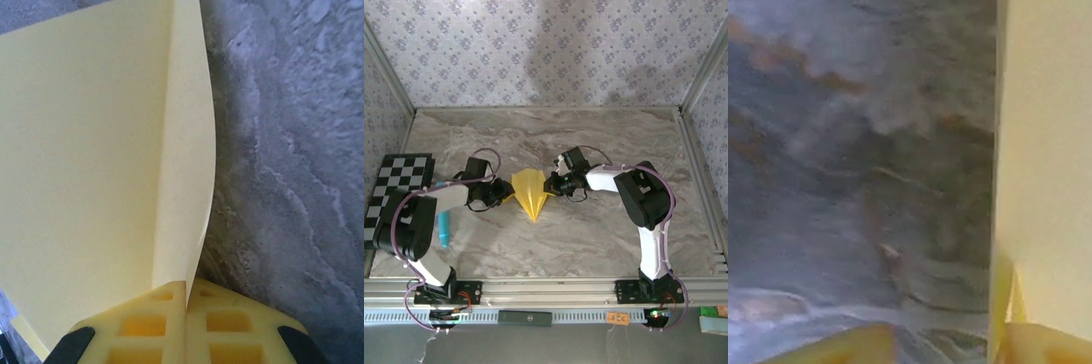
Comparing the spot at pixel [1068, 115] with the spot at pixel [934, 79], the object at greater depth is the spot at pixel [1068, 115].
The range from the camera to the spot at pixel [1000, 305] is 147 millimetres.
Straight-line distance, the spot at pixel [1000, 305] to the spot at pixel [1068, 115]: 43 millimetres.
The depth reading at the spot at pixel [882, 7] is 100 millimetres.
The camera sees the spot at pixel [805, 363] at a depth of 81 millimetres.
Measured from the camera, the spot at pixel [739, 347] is 107 millimetres away.
